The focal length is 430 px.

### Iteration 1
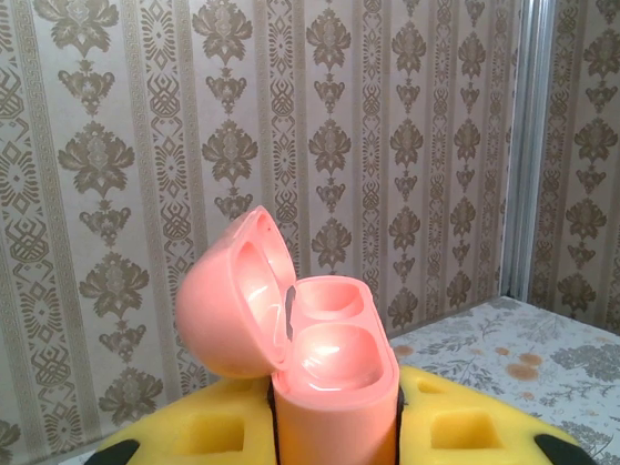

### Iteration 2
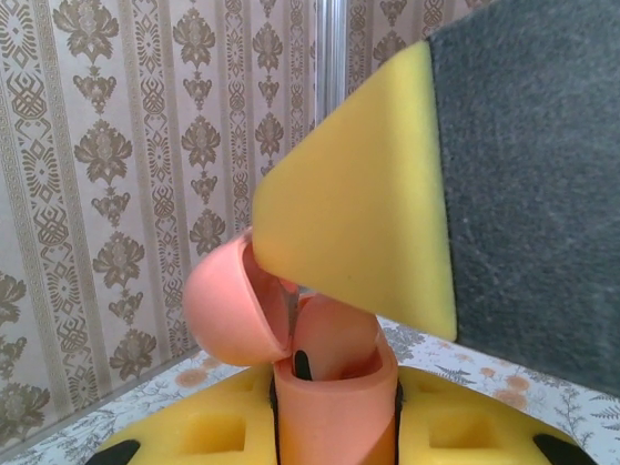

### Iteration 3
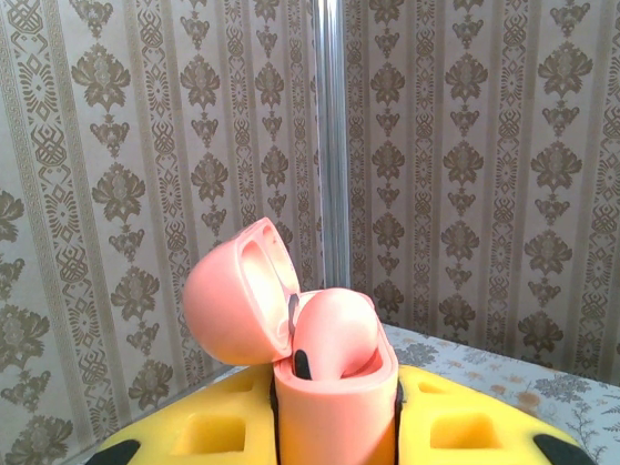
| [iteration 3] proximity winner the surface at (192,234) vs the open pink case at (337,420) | The open pink case at (337,420) |
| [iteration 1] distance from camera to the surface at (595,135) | 0.694 metres |
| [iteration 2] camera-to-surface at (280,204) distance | 0.069 metres |
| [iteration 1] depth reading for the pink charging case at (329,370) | 0.077 metres |
